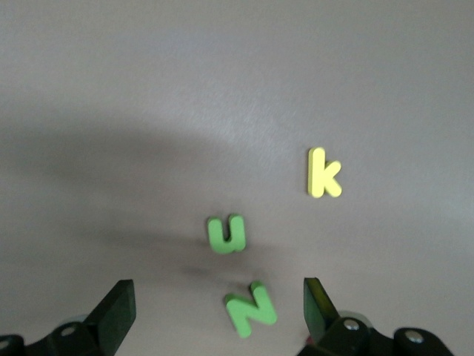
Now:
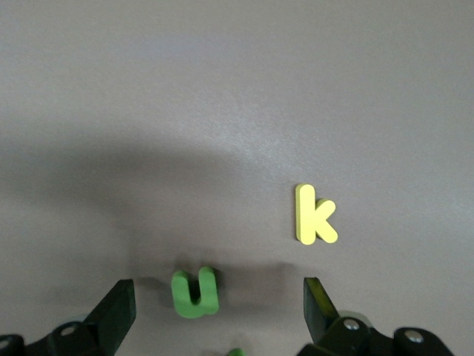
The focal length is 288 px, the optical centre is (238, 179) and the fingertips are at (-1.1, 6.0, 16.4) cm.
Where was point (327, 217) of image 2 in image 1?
[334, 175]
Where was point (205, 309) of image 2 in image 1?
[235, 246]
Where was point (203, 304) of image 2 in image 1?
[233, 242]
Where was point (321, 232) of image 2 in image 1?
[329, 187]
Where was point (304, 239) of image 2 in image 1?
[314, 194]
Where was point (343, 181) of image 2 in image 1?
[348, 146]
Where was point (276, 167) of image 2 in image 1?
[293, 134]
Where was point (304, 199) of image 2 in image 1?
[316, 161]
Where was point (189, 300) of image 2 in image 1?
[222, 239]
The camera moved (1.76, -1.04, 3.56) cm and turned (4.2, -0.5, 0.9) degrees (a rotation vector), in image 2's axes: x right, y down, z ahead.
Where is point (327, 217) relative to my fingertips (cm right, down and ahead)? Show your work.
Same point in image 1: (334, 175)
Lens distortion: small
Without the rotation = (334, 175) rotated by (-4.2, 0.5, -0.9) degrees = (337, 195)
Shift in y = 195 - 217 = -22 px
Pixels from centre = 195 - 179 = 16 px
Depth = (focal length · move down - pixels from centre · move ahead) / shift = (288 · (-1.04) - 16 · 3.56) / (-22) = (-299.52 - 56.96) / (-22) = -356.48 / (-22) = 16.2 cm
Right of the camera = (x - centre x) · depth / focal length = (327 - 238) · 16.2 / 288 = 5.0 cm
Down from the camera = (y - centre y) · depth / focal length = (217 - 179) · 16.2 / 288 = 2.1 cm
From the fingertips = (right, down, depth) - fingertips = (5.0, 2.1, 16.2) - (-1.1, 6.0, 16.4) = (6.1, -3.9, -0.2) cm
Would the fingertips close on that exact spot? no
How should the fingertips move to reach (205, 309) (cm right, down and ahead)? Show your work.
Same point in image 1: (235, 246)
Lens distortion: small
Without the rotation = (235, 246) rotated by (-4.2, 0.5, -0.9) degrees = (239, 269)
Shift in y = 269 - 309 = -40 px
Pixels from centre = 269 - 179 = 90 px
Depth = (focal length · move down - pixels from centre · move ahead) / shift = (288 · (-1.04) - 90 · 3.56) / (-40) = (-299.52 - 320.4) / (-40) = -619.92 / (-40) = 15.5 cm
Right of the camera = (x - centre x) · depth / focal length = (205 - 238) · 15.5 / 288 = -1.8 cm
Down from the camera = (y - centre y) · depth / focal length = (309 - 179) · 15.5 / 288 = 7.0 cm
From the fingertips = (right, down, depth) - fingertips = (-1.8, 7.0, 15.5) - (-1.1, 6.0, 16.4) = (-0.7, 1.0, -0.9) cm
Would the fingertips close on that exact spot? yes
